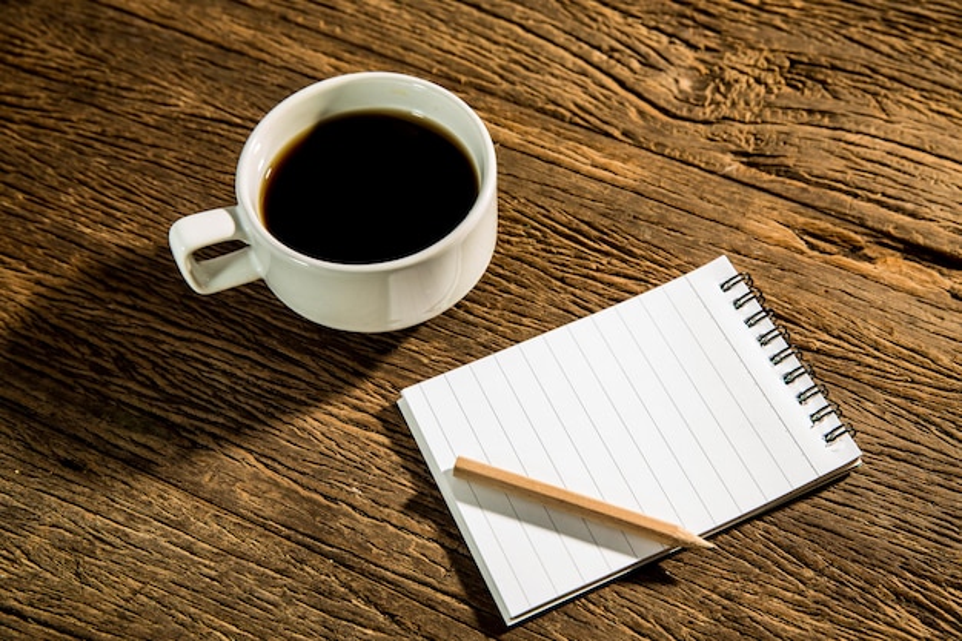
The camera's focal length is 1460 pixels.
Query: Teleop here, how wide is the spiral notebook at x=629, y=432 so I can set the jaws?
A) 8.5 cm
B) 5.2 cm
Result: A
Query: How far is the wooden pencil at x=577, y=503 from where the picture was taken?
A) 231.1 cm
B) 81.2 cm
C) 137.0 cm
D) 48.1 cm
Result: D
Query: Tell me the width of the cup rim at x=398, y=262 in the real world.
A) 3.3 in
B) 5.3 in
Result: A
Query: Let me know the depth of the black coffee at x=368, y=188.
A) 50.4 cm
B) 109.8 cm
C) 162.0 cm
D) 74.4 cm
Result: A
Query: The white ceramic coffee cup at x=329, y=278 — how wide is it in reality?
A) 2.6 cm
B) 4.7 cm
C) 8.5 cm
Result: C
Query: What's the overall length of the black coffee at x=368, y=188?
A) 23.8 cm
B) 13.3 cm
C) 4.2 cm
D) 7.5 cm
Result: D
